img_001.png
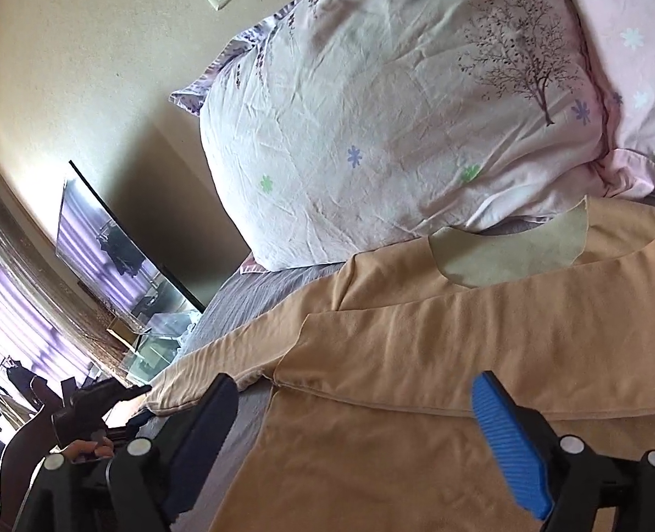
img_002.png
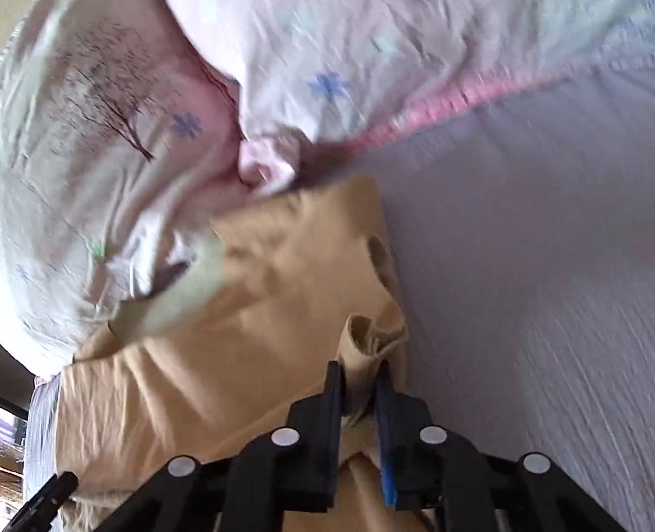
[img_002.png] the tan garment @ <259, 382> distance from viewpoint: 161 millimeters
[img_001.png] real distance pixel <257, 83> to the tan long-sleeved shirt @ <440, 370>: 375 millimeters
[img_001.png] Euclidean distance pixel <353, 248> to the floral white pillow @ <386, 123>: 164 millimeters
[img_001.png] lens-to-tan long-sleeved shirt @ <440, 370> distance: 248 millimeters
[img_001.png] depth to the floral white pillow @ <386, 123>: 302 millimeters
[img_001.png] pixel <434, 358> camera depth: 261 millimeters
